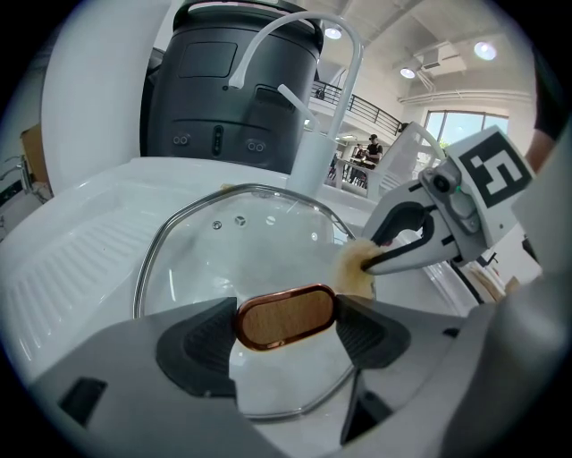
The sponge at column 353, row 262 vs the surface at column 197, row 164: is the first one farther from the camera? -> No
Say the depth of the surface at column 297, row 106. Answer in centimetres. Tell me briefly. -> Roughly 14.7 cm.
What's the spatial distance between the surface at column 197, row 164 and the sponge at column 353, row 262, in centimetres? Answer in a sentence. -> I'd say 33.0 cm.
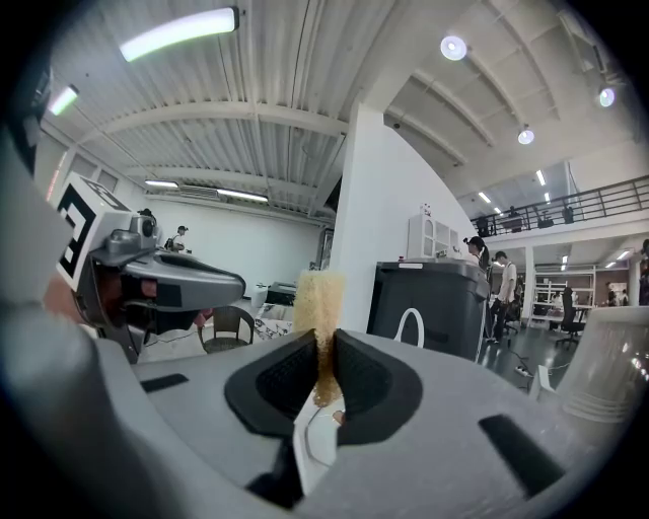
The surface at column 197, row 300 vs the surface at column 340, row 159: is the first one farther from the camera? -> No
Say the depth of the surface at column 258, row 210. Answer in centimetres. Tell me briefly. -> Roughly 422.8 cm.
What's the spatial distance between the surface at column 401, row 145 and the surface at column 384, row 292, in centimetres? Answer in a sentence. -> I'd say 274.3 cm.
